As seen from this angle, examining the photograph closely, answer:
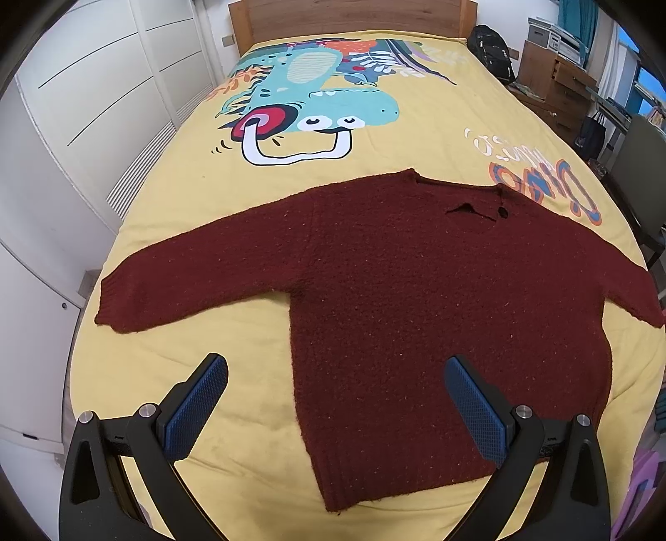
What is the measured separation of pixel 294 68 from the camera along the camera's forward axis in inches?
33.23

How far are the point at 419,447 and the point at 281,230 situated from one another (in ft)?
1.12

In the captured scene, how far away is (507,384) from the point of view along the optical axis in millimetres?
245

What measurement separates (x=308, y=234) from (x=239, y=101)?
2.382ft

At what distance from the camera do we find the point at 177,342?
12.41 inches

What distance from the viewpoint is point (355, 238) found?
35.4 centimetres

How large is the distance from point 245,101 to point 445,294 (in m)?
0.87

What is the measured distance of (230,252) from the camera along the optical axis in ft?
1.18

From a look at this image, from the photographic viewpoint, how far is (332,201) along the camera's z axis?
38.2cm

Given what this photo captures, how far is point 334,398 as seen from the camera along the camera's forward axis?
0.866 ft

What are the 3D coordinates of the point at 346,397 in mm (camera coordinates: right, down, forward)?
(12, 128, 264)

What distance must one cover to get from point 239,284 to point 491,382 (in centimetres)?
34.8

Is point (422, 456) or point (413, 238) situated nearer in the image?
point (422, 456)

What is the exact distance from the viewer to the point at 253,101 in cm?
67.8

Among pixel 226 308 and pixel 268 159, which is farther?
pixel 268 159

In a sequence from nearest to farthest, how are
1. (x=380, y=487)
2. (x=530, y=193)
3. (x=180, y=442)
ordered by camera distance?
(x=180, y=442) < (x=380, y=487) < (x=530, y=193)

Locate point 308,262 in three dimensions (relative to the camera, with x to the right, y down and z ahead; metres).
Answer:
(-0.035, -0.024, 0.338)
